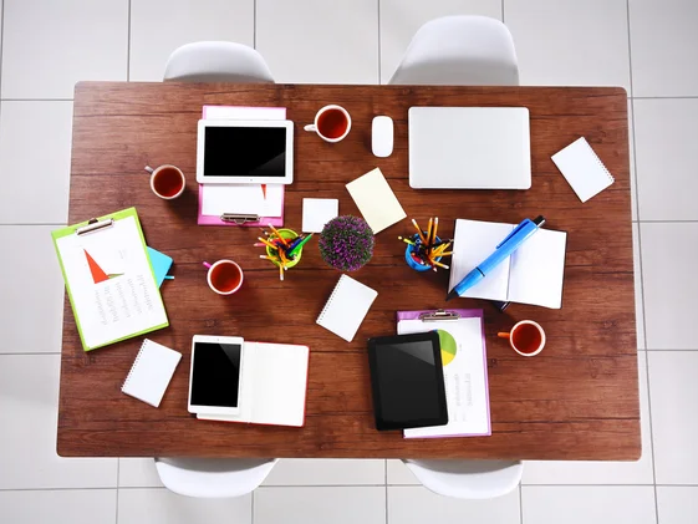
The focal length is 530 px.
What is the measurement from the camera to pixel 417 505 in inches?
84.4

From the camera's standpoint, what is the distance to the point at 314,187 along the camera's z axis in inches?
57.5

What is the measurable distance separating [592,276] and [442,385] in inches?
20.0

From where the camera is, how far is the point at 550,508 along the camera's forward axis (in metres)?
2.16

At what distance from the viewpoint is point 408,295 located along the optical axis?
1.42 m

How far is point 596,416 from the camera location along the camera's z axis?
140 centimetres

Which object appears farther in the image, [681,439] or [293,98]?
[681,439]

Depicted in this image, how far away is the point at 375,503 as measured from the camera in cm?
215

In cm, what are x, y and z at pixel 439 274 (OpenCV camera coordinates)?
(25, 3, 143)

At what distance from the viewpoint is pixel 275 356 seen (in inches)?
54.8

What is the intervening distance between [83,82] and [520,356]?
1.42 meters

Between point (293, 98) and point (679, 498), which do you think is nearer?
point (293, 98)

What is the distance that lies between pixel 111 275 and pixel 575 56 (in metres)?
2.10

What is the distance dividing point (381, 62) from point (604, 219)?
50.3 inches

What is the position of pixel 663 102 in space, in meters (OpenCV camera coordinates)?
(1.39, -0.70, 2.33)

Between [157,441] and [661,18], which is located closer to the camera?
[157,441]

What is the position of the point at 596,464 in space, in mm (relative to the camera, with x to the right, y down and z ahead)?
(1013, 830, 2169)

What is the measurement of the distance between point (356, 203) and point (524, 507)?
5.00 ft

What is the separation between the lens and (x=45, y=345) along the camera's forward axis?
2206mm

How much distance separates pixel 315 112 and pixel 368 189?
267 mm

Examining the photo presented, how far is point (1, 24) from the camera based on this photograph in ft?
7.62
